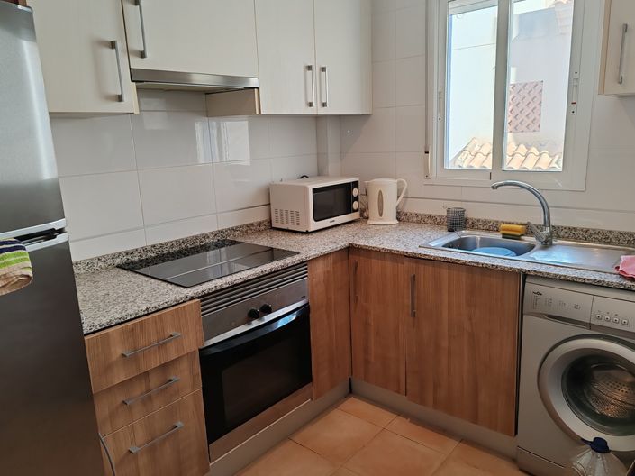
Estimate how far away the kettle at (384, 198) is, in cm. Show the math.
Edges: (387, 177), (387, 225)
Real size ≈ 27.0 cm
Size in the image = 225 - 177 = 48 px
Focal length ≈ 500 px
Distance from the camera = focal length × real size / size in the image = 500 × 27.0 / 48 = 281.2 cm
